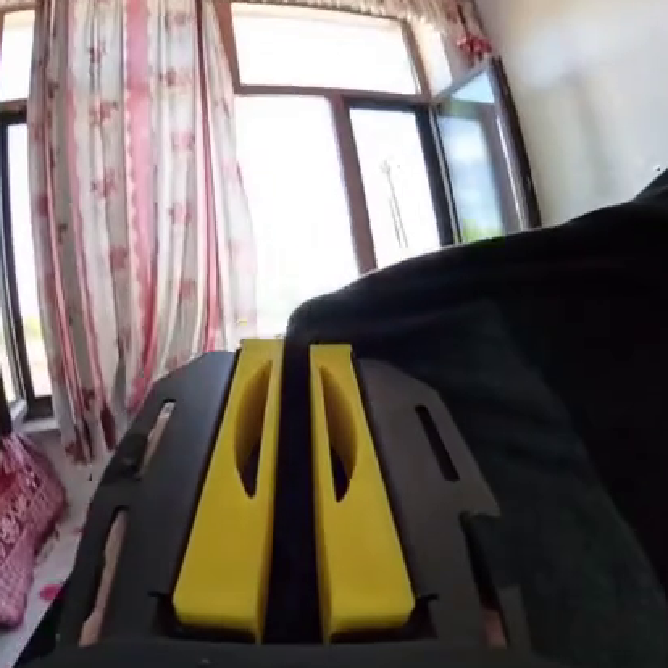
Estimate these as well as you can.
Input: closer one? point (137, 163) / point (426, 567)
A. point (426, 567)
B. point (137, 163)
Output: A
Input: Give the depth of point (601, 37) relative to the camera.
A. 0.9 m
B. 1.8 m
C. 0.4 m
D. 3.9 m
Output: B
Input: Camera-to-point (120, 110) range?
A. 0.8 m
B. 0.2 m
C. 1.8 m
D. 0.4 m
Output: C
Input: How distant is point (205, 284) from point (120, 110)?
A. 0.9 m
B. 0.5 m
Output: A
